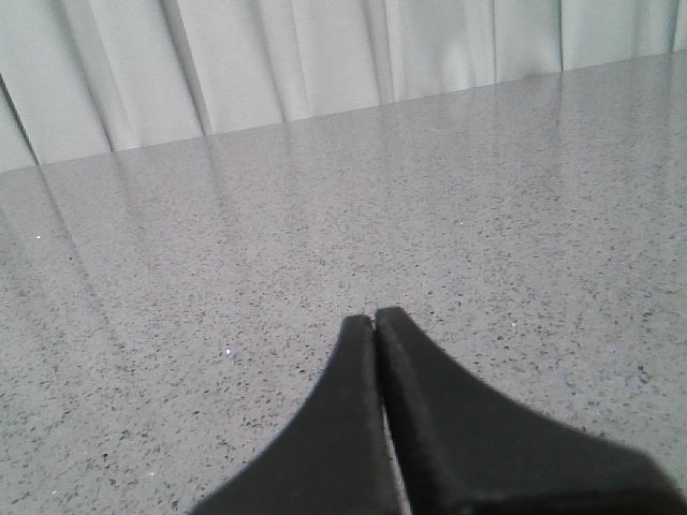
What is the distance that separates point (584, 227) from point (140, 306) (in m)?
0.287

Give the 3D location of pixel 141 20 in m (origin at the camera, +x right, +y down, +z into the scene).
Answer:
(-0.235, -0.265, 0.661)

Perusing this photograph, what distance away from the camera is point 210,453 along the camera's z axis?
0.726 feet

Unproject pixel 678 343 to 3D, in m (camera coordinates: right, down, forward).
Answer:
(0.154, 0.049, 0.236)

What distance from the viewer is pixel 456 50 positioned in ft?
2.346

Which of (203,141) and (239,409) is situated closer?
(239,409)

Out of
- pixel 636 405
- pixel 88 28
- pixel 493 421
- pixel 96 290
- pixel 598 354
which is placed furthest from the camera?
pixel 88 28

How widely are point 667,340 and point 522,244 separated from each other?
108mm

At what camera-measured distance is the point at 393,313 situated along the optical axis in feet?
0.362

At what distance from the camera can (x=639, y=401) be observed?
8.32 inches

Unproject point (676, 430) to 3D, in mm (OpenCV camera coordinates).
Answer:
(128, 73, 197)

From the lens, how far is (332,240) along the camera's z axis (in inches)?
14.98

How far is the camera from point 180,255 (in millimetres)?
398

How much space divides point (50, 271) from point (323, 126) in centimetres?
37.2

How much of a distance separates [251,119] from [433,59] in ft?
0.841

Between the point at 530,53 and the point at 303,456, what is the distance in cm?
74.9

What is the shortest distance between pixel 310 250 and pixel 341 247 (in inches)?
0.87

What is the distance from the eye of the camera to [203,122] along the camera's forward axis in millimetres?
727

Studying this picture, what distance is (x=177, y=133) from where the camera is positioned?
2.378ft

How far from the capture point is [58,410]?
26.0 centimetres

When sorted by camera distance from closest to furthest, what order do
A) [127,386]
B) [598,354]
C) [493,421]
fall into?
[493,421]
[598,354]
[127,386]

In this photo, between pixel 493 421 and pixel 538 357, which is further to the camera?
pixel 538 357

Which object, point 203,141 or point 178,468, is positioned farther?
point 203,141
